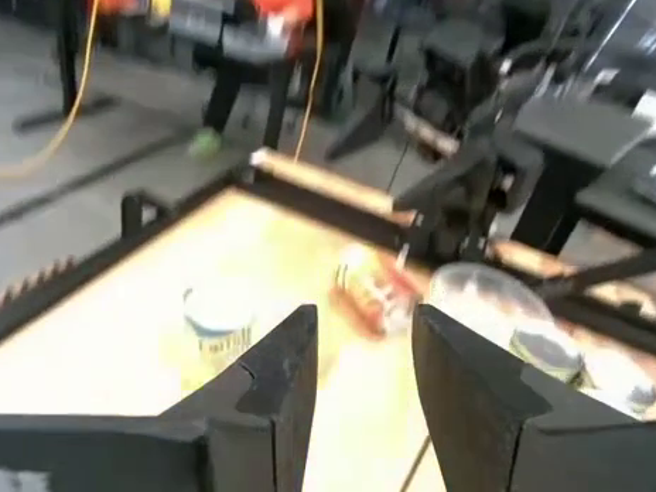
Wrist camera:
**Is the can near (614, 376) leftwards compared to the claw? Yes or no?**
No.

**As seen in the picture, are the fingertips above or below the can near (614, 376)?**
Above.

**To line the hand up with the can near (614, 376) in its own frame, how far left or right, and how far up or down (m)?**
Right: 0.270 m, then down: 0.215 m.

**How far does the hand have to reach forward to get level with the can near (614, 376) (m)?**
0.269 m.

